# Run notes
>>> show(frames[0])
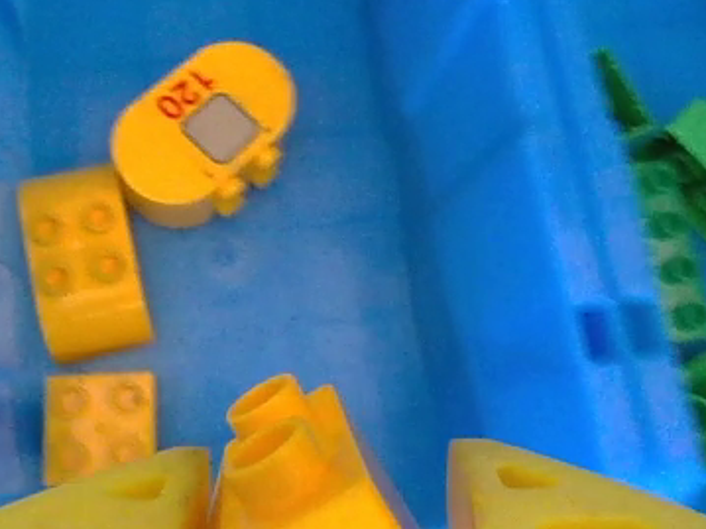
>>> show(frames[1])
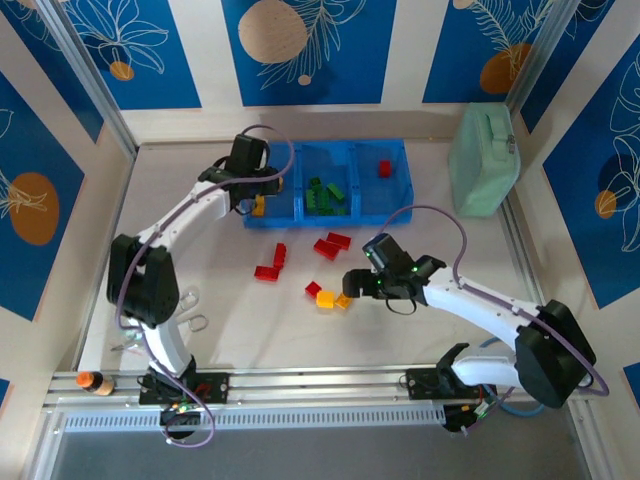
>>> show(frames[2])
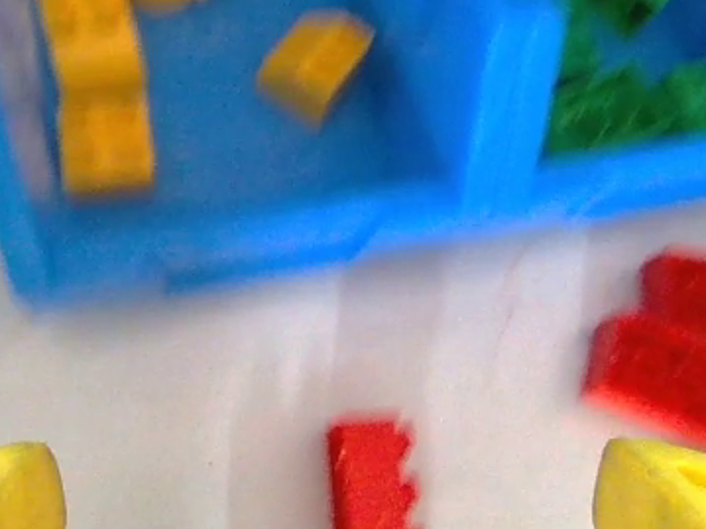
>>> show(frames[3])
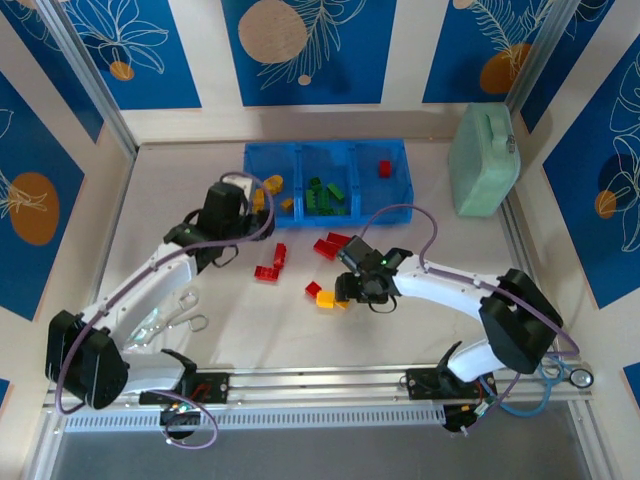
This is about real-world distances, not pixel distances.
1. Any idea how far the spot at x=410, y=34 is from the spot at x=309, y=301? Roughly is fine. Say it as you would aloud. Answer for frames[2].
ten centimetres
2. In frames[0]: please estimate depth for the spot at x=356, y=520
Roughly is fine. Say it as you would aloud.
seven centimetres
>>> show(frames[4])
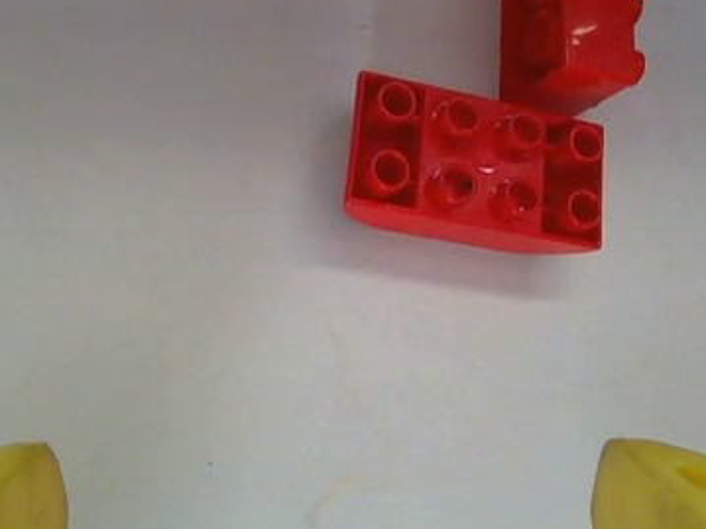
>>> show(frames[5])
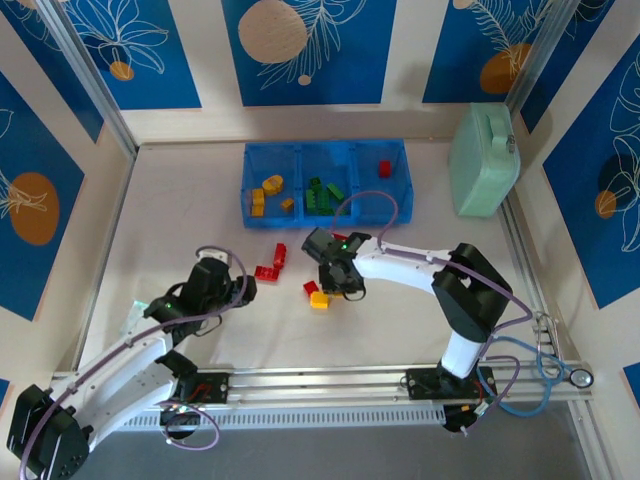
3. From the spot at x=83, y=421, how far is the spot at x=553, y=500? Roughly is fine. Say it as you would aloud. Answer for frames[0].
eighteen centimetres
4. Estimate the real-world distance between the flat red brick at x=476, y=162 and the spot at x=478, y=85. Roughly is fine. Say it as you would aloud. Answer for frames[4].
four centimetres
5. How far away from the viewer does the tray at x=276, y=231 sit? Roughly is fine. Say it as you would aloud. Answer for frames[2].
twenty-four centimetres
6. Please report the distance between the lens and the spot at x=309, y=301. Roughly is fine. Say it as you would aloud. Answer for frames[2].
twenty-nine centimetres
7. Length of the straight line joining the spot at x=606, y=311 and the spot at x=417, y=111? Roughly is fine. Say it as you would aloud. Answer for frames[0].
ten centimetres
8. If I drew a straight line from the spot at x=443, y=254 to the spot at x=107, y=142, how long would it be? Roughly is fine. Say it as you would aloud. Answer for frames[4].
eight centimetres
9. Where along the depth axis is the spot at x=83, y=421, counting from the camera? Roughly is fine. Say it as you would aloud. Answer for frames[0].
twenty-three centimetres
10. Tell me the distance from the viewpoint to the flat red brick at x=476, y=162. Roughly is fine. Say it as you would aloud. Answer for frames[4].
eighteen centimetres
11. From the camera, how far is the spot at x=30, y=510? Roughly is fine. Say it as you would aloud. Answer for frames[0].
seven centimetres
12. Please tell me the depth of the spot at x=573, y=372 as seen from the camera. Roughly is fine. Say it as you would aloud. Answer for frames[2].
thirty-one centimetres
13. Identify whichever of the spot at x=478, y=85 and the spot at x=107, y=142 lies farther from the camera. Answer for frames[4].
the spot at x=478, y=85
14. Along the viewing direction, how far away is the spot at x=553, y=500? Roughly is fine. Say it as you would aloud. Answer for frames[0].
eight centimetres
